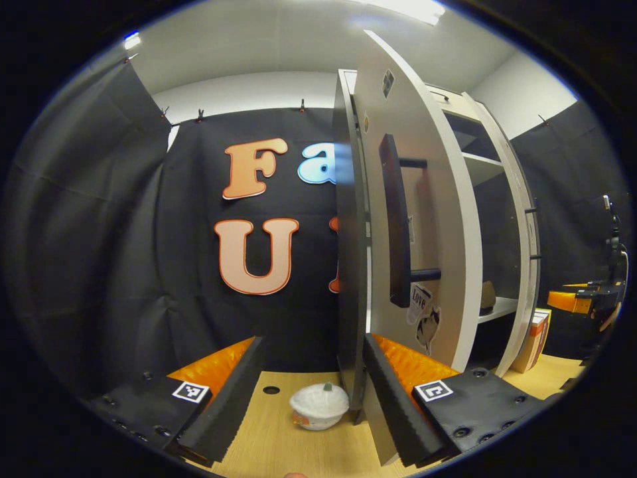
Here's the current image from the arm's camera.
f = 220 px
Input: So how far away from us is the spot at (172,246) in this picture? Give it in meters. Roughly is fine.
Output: about 0.67 meters
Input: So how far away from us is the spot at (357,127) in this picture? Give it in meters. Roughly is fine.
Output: about 0.39 meters
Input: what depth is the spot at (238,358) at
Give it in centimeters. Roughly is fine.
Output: about 11 centimeters
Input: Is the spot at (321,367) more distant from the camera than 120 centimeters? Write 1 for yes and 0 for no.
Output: 0
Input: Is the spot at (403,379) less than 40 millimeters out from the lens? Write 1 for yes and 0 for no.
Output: 0
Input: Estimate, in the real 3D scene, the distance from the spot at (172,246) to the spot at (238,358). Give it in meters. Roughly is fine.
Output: about 0.76 meters
